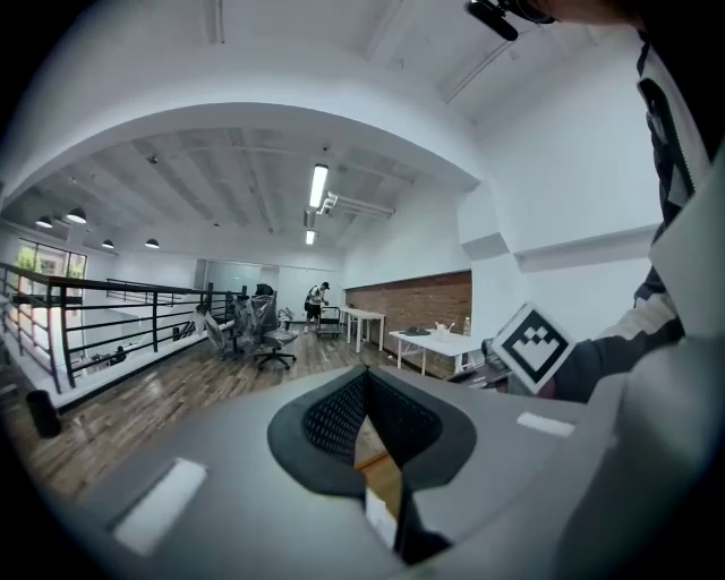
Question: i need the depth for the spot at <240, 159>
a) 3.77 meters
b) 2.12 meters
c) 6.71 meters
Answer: b) 2.12 meters

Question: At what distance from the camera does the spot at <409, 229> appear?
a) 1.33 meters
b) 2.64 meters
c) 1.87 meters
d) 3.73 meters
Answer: b) 2.64 meters

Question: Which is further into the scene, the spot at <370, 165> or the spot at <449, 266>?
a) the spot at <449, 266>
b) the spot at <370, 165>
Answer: b) the spot at <370, 165>

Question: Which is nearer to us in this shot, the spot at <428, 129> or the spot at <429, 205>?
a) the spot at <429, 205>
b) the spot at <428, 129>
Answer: b) the spot at <428, 129>

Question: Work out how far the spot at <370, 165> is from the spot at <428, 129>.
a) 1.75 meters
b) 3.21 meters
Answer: a) 1.75 meters

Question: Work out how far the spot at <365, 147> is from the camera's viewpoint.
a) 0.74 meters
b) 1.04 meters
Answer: b) 1.04 meters

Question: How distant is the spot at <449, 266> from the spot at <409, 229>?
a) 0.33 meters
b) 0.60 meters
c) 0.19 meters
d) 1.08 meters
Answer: d) 1.08 meters

